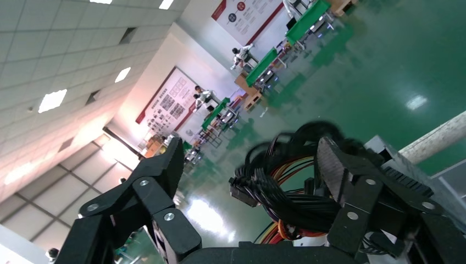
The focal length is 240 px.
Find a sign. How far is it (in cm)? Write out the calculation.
Pixel: (165, 111)
Opposite edges: (155, 94), (185, 117)
Size in pixels = √((185 − 155)² + (117 − 94)²) = 38 px
Physical size ≈ 100.7 cm
Distance from the camera = focal length × physical size / size in pixels = 240 × 100.7 / 38 = 636.0 cm
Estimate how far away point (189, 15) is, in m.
5.68
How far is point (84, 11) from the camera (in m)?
3.13
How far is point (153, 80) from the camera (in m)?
6.29
